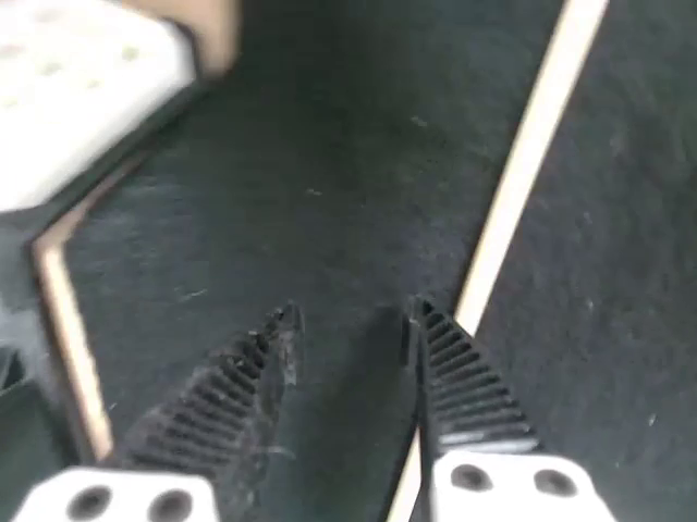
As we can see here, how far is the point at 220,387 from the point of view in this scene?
9.7 centimetres

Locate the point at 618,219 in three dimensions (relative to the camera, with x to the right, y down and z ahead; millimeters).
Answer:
(71, -9, 128)

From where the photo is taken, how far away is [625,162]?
125 millimetres

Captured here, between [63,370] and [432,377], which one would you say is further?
[63,370]

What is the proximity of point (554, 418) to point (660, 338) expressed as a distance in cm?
3.6

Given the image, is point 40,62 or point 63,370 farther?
point 63,370

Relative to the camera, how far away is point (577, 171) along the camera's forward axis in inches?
4.92

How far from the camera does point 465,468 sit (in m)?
0.079

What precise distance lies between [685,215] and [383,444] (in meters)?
0.100

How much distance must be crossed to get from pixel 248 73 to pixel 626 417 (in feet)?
0.447

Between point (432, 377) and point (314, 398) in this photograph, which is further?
point (314, 398)

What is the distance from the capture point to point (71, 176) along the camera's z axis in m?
0.119

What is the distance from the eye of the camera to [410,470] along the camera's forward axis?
13.9 cm

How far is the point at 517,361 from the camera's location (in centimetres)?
13.4

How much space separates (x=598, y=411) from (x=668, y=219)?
0.055 meters

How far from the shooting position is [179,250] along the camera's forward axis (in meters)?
0.124

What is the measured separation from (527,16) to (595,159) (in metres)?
0.039

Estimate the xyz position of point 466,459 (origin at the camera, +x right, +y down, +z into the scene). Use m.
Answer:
(0.020, 0.033, 0.080)

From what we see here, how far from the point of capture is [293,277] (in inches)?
4.99

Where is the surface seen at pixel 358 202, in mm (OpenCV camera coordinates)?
(4, -13, 124)

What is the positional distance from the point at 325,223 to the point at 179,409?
55 millimetres
